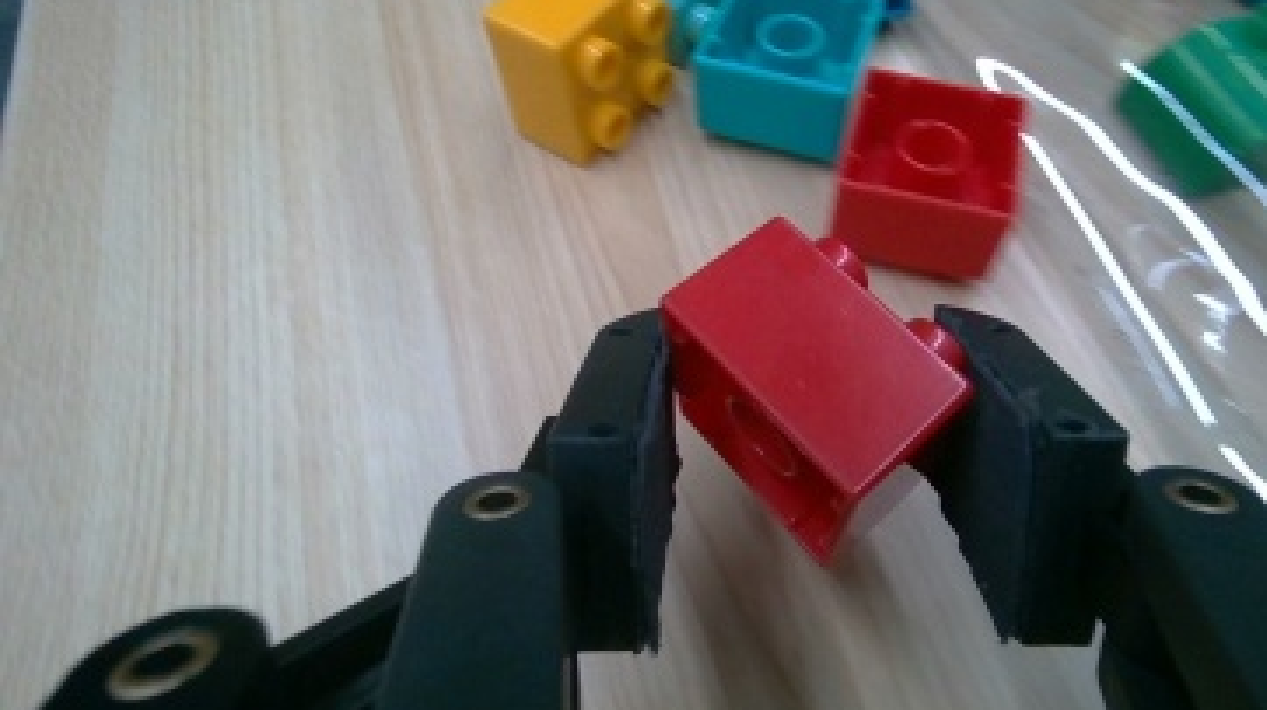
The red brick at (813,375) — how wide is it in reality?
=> 3.2 cm
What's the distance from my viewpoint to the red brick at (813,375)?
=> 8.3 cm
